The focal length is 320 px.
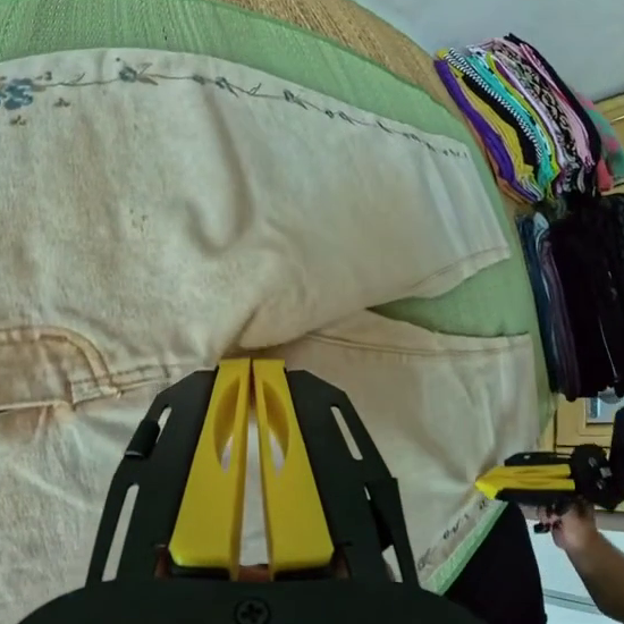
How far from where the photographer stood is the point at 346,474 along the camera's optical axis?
7.6cm

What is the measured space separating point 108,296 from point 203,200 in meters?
0.10

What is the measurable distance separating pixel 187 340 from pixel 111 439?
7.5cm

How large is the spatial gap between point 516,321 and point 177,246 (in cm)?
67.9

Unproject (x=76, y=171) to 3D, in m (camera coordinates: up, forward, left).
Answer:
(0.104, 0.173, 0.153)

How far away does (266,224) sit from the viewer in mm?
259

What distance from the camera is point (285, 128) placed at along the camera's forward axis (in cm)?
31.0

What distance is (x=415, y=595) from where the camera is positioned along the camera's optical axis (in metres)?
0.04

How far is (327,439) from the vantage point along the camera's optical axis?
8.6 centimetres

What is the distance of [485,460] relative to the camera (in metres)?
0.42

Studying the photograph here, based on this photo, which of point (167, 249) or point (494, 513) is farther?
point (494, 513)

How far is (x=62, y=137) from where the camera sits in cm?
16.9

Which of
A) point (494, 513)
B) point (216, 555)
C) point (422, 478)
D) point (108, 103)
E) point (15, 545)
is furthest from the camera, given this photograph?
point (494, 513)

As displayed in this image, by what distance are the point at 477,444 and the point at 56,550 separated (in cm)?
49.0

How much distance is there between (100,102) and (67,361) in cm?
20.5

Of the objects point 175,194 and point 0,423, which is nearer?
point 0,423

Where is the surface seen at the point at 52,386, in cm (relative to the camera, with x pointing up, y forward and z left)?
(-3.5, 13.1, 13.8)

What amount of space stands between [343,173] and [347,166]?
0.02 m

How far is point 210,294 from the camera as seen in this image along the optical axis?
206 millimetres

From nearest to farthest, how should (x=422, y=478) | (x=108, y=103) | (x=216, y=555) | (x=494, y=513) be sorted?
(x=216, y=555) → (x=108, y=103) → (x=422, y=478) → (x=494, y=513)

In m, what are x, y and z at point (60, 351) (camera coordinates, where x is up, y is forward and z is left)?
(-0.016, 0.142, 0.139)

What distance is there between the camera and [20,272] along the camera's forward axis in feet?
0.46

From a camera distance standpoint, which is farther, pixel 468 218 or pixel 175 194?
pixel 468 218
